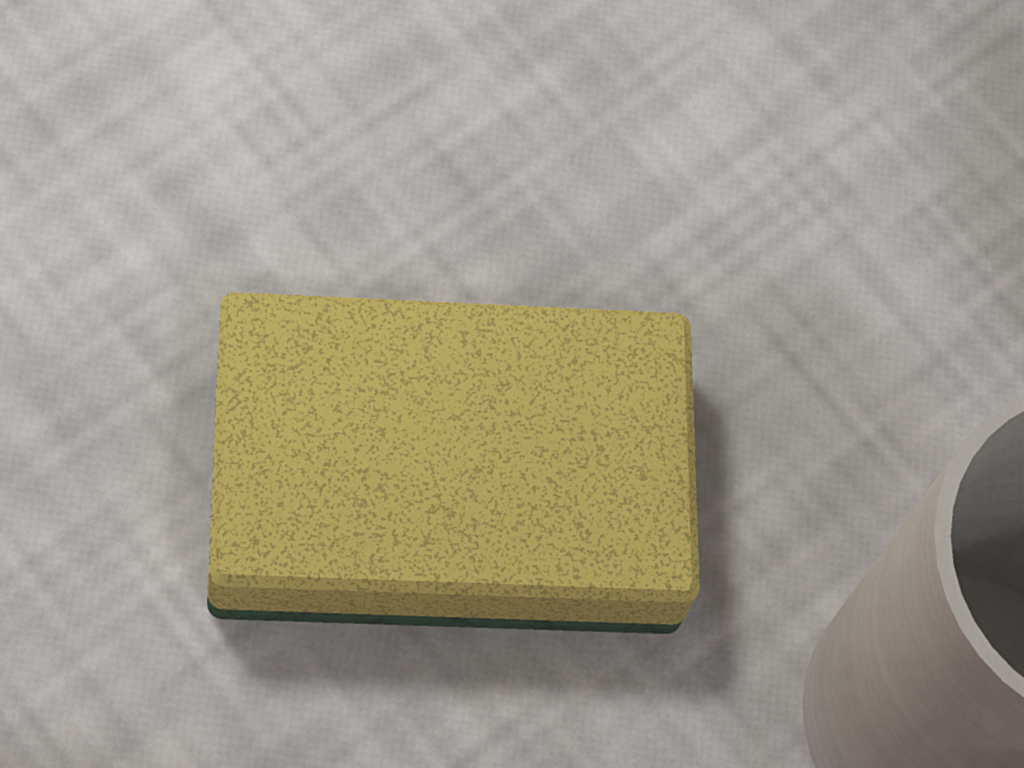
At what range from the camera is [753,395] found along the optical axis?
61.5 centimetres

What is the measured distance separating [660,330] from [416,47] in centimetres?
10.1

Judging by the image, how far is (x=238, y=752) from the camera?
569 mm

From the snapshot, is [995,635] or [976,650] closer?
[976,650]

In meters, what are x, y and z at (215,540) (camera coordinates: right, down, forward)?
(-0.062, 0.033, 0.561)

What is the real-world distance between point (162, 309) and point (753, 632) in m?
0.15

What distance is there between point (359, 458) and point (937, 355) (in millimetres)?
144

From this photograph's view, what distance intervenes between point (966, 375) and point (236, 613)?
0.18 meters

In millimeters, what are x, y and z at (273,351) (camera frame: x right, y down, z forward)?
(-51, -7, 578)

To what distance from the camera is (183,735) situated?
0.57 metres

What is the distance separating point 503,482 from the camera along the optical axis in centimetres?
57.2

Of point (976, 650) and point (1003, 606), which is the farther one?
point (1003, 606)

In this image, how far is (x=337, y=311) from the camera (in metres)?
0.58

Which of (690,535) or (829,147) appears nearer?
(690,535)

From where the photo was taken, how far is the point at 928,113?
0.65 m

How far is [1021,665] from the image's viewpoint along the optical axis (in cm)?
59.3

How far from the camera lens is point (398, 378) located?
57.9cm
